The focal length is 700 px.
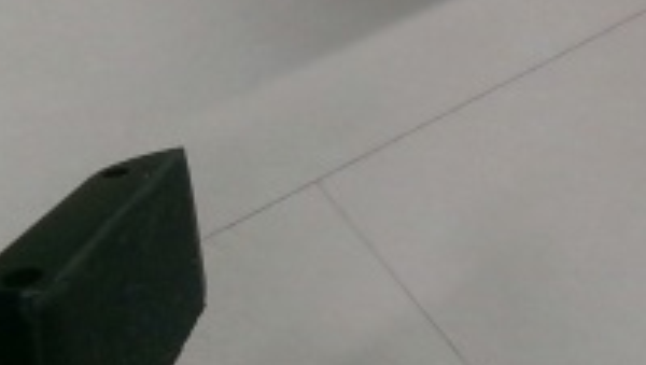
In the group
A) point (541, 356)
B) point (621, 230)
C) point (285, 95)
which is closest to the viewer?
point (541, 356)

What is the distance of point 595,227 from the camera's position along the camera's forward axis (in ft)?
0.54

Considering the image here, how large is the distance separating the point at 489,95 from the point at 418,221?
0.154 ft

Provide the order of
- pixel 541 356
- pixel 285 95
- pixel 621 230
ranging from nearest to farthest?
pixel 541 356 → pixel 621 230 → pixel 285 95

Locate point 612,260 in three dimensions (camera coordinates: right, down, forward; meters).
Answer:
(0.069, 0.018, 0.160)

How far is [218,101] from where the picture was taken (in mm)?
184

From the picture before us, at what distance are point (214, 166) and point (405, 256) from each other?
5.0cm

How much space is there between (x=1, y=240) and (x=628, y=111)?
0.522 feet

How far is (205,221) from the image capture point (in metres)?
0.16

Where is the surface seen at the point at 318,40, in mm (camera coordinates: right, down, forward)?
(-1, -38, 198)

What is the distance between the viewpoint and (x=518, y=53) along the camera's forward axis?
20.0 cm

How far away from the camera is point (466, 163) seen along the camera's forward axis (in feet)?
0.58

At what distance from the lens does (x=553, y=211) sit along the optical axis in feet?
0.55

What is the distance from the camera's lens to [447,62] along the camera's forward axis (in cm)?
19.6

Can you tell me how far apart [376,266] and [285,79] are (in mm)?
60

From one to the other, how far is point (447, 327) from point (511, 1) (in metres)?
0.11

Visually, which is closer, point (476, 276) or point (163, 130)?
point (476, 276)

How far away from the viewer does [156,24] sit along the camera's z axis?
0.653 ft

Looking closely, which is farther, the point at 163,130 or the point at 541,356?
the point at 163,130

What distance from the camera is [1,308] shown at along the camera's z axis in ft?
0.23

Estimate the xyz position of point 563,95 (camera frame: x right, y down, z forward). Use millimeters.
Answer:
(67, -24, 191)

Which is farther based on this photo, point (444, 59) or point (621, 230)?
point (444, 59)

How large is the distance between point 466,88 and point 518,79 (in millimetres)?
16
